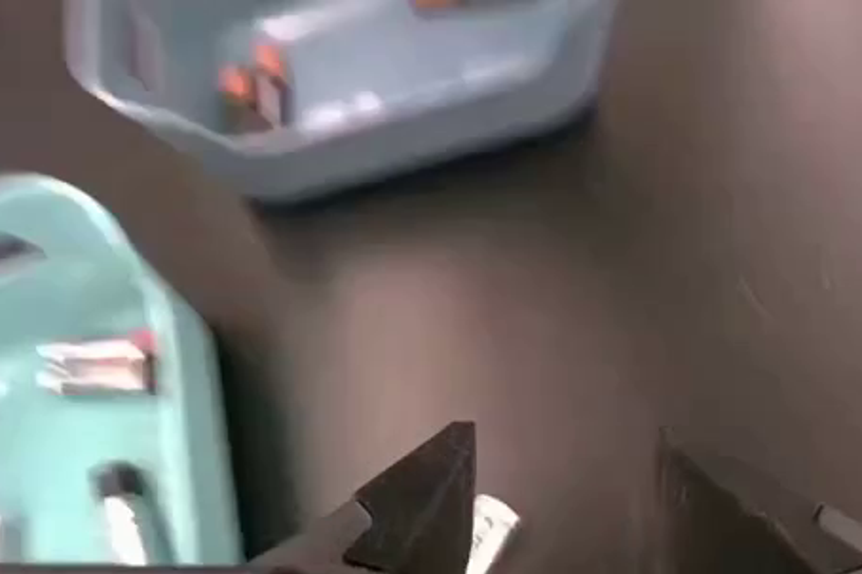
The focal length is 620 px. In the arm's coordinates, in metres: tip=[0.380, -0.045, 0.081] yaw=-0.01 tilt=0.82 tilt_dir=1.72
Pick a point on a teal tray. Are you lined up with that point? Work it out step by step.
Teal tray: pixel (23, 272)
Going straight down, the gripper lands at: (591, 525)
Error right in the image ≈ -0.155 m
Error up in the image ≈ 0.064 m
Image right, in the arm's axes = (cos(yaw), sin(yaw)) = (cos(-0.01), sin(-0.01)) = (1.000, -0.010)
Image up, in the arm's axes = (-sin(yaw), cos(yaw)) = (0.010, 1.000)
Move = error right × image right + error up × image up = -0.155 × (1.000, -0.010) + 0.064 × (0.010, 1.000) = (-0.154, 0.066) m
Target = tip + move = (0.380, -0.045) + (-0.154, 0.066) = (0.226, 0.021) m
Length of the move = √((-0.154)² + 0.066²) = 0.168 m
Lined up (within 0.02 m)? 0.168 ≥ 0.02, so no
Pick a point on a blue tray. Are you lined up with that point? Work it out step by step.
Blue tray: pixel (483, 86)
Going straight down, the gripper lands at: (591, 525)
Error right in the image ≈ -0.023 m
Error up in the image ≈ 0.119 m
Image right, in the arm's axes = (cos(yaw), sin(yaw)) = (cos(-0.01), sin(-0.01)) = (1.000, -0.010)
Image up, in the arm's axes = (-sin(yaw), cos(yaw)) = (0.010, 1.000)
Move = error right × image right + error up × image up = -0.023 × (1.000, -0.010) + 0.119 × (0.010, 1.000) = (-0.022, 0.119) m
Target = tip + move = (0.380, -0.045) + (-0.022, 0.119) = (0.358, 0.074) m
Length of the move = √((-0.022)² + 0.119²) = 0.121 m
Lined up (within 0.02 m)? 0.121 ≥ 0.02, so no
